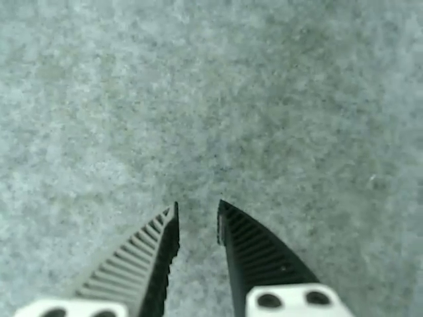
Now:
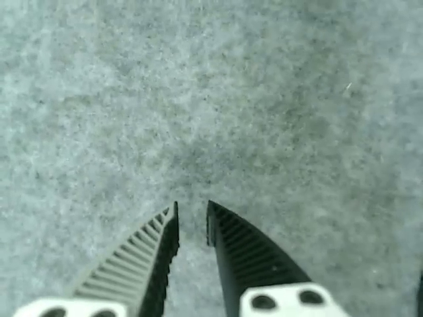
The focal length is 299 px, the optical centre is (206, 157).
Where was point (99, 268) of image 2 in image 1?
on the gripper
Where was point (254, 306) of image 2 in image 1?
on the gripper
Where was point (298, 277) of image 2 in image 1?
on the gripper
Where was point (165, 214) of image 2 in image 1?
on the gripper
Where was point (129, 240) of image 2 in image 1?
on the gripper
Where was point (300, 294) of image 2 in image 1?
on the gripper
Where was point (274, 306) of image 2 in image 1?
on the gripper
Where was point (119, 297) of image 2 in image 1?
on the gripper
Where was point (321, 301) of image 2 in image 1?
on the gripper
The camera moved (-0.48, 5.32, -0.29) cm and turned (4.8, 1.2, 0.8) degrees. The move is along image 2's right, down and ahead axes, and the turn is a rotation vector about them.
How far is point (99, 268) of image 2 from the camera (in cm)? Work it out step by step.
Same point in image 1: it moves with the camera, so can't triangulate
Depth ~ 8.9 cm
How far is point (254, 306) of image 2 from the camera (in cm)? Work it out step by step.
Same point in image 1: it moves with the camera, so can't triangulate
Depth ~ 7.2 cm
